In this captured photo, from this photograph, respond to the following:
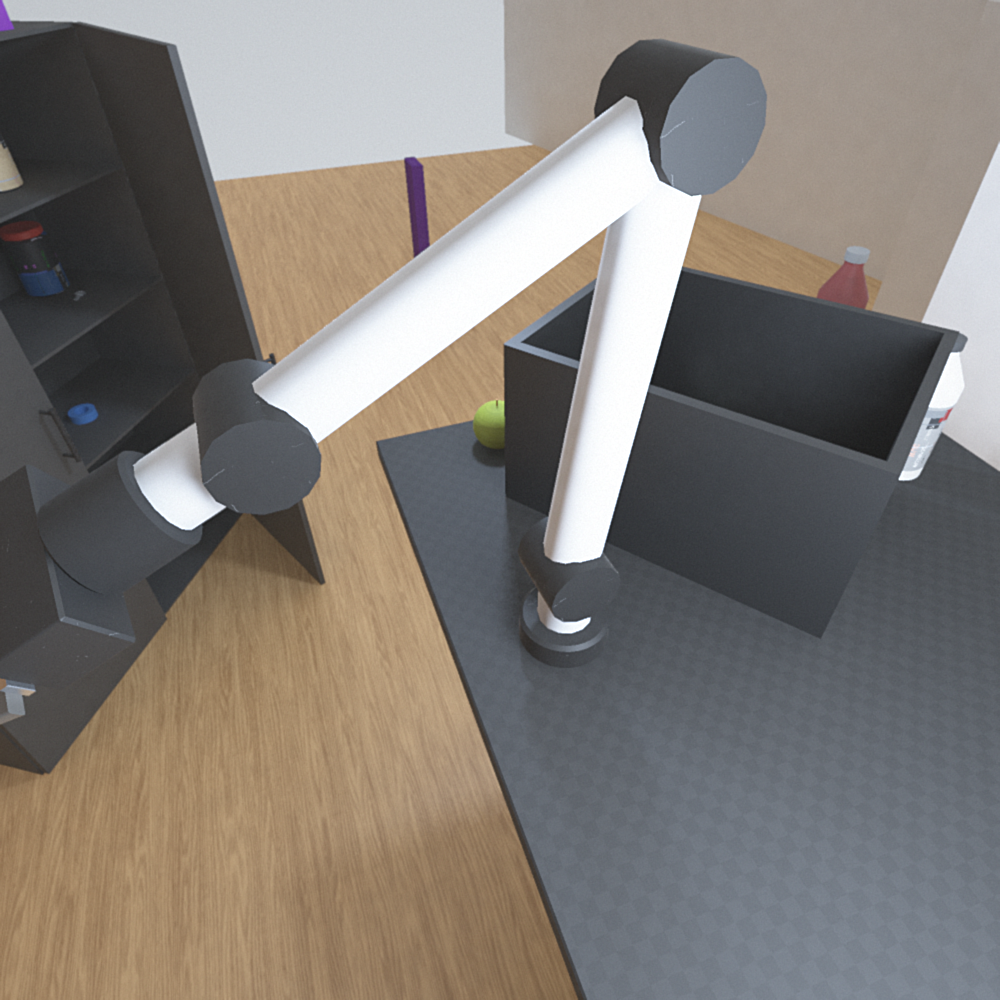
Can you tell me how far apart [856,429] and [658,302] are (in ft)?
1.723

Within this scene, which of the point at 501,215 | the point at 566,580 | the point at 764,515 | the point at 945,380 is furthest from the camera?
the point at 945,380

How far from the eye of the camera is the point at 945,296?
117.9cm

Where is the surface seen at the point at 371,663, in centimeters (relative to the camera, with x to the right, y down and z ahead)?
(-30.6, 38.9, 160.6)

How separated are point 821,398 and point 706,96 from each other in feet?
1.897

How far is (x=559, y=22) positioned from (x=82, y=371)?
13.427 feet

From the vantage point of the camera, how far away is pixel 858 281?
3.099ft

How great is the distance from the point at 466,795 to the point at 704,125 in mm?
1288

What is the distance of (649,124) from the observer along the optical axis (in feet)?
1.245

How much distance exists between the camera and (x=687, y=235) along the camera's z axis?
0.437m

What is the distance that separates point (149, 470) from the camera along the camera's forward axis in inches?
16.35

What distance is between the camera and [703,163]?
1.288 feet

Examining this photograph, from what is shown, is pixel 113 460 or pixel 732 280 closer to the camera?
pixel 113 460

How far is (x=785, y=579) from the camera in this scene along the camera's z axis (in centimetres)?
68.5

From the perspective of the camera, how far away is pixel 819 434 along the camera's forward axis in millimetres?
885

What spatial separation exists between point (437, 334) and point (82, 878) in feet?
4.541

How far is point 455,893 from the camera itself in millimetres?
1230

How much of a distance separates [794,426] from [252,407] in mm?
735

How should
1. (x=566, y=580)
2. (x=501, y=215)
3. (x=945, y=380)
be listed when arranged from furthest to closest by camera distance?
(x=945, y=380) > (x=566, y=580) > (x=501, y=215)

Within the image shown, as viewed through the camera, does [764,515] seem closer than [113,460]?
No

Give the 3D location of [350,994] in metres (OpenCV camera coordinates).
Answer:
(-0.248, 0.820, 1.118)

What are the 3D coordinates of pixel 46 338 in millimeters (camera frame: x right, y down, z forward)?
(-893, -318, 1327)

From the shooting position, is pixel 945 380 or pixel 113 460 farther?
pixel 945 380
